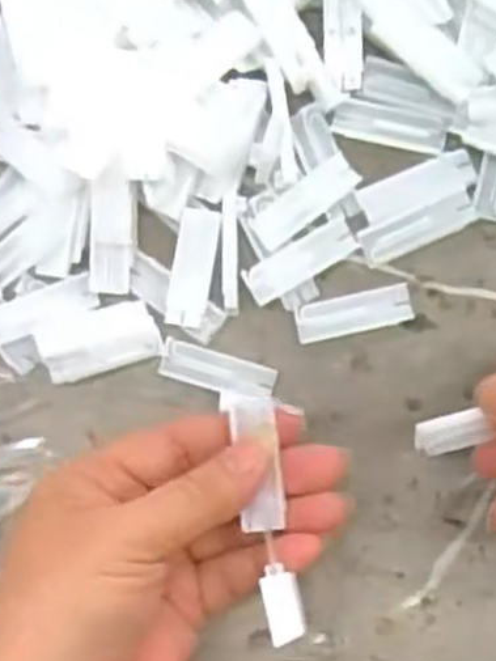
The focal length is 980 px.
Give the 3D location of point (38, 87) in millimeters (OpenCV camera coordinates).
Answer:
(-74, -84, 367)

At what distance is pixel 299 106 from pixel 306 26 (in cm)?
2.8

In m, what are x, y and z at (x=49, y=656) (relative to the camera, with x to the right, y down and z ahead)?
(-0.055, 0.090, 0.261)

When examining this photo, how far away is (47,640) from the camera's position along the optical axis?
261mm

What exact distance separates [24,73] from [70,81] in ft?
0.059

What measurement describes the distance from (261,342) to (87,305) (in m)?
0.065

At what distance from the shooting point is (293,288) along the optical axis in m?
0.363

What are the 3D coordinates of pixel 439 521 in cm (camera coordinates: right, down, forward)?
(6.9, 6.9, 34.8)

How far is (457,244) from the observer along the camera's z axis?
14.52 inches

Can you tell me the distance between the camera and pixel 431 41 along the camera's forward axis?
36.7cm

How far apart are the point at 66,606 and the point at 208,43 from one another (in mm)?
206

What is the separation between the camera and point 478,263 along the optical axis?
1.197 ft

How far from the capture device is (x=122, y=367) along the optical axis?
1.186ft

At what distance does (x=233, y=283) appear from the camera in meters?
0.361

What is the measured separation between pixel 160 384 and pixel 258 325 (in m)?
0.043

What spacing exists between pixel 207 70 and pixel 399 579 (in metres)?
0.191

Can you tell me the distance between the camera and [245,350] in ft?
1.201

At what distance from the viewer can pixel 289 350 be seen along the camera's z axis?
0.365 meters
